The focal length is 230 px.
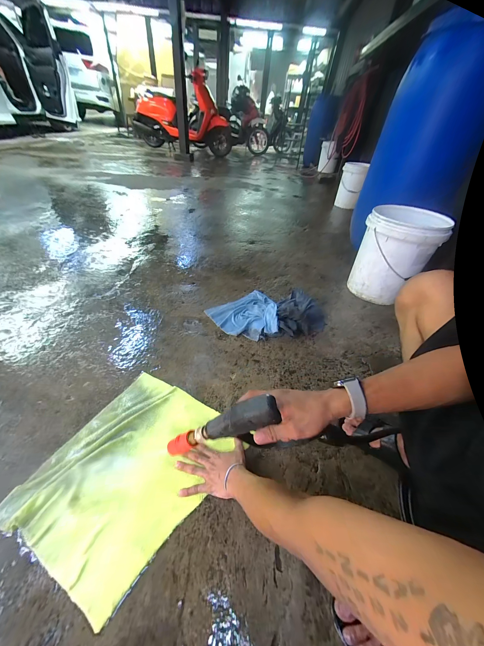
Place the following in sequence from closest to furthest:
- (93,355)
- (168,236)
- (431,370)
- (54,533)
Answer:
(431,370) → (54,533) → (93,355) → (168,236)

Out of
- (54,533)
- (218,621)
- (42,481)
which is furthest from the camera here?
(42,481)

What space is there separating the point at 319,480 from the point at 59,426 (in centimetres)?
65.6

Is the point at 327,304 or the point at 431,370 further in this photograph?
the point at 327,304

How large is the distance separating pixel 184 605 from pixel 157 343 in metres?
0.629

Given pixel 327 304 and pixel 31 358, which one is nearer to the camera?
pixel 31 358

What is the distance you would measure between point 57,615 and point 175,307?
2.718 ft

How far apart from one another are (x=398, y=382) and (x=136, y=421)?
597mm

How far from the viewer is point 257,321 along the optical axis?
90.4cm

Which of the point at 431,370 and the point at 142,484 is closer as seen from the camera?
the point at 431,370

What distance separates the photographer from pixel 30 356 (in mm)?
748

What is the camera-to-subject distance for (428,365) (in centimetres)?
31.8

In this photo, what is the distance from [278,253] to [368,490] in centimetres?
123.5

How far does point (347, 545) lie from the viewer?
184mm

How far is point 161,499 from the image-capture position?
0.477 metres

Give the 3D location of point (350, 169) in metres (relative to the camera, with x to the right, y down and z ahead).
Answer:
(1.032, -1.469, 2.173)

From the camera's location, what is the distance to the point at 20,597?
1.243 ft

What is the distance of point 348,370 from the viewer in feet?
2.605

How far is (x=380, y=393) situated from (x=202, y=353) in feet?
1.924

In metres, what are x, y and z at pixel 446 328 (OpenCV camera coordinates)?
(0.347, 0.008, 0.386)

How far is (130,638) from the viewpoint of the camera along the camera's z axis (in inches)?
14.01

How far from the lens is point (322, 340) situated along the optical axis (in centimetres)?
89.2

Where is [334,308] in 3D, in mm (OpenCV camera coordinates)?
(423, -68, 1044)
